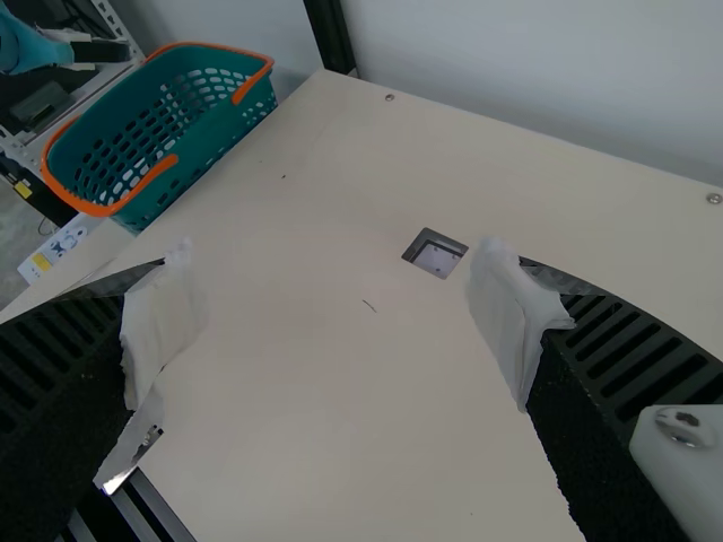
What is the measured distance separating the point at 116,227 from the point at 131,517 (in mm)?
502

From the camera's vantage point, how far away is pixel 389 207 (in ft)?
1.870

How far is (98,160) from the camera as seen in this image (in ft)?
2.574

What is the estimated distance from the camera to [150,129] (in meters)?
0.837

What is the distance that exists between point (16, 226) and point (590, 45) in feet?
5.006

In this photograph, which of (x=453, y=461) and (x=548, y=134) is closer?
(x=453, y=461)

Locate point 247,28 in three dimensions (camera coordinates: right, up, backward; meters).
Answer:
(-0.233, 0.493, -0.897)

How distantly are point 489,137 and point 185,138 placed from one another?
0.430 metres

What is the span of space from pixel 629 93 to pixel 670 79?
1.69 inches

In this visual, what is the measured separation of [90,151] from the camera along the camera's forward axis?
0.771 meters

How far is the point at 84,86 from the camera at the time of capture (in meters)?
1.100

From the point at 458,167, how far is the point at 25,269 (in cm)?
108.9

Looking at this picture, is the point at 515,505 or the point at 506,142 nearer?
the point at 515,505

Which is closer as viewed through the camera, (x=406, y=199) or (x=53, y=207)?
(x=406, y=199)

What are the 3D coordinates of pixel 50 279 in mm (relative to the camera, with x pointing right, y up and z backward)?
(-524, -15, -737)

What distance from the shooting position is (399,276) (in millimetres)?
514

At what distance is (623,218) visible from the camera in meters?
0.487

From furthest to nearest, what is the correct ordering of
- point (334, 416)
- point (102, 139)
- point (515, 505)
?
1. point (102, 139)
2. point (334, 416)
3. point (515, 505)

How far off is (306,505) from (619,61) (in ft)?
1.873

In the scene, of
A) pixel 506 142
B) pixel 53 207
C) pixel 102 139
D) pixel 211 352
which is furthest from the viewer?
pixel 53 207

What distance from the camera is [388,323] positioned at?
0.487 m

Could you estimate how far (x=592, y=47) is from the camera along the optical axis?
497mm

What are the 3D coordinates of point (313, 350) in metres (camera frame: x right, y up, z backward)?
(-0.054, -0.088, -0.491)
